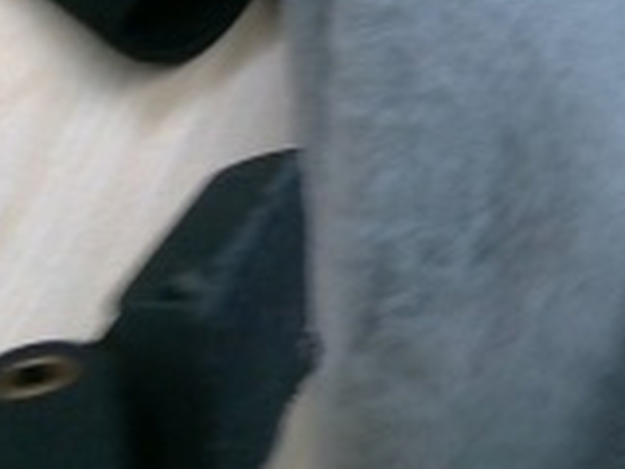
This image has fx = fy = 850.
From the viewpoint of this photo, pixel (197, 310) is 3 in away.
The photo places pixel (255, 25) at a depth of 8 in.
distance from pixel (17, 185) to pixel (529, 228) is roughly 5 in
